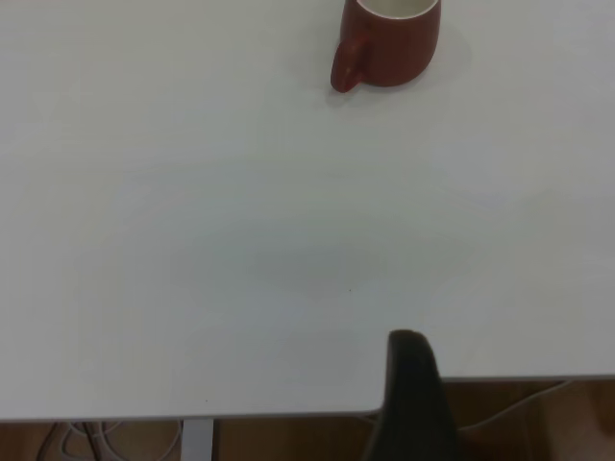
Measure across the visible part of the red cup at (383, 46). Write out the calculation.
Physical span ≈ 9.2 cm
Edges: (338, 46), (435, 46)
Apparent span = 435 - 338 = 97 px
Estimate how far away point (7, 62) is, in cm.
60.2
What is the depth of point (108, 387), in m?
0.459
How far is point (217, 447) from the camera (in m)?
1.303
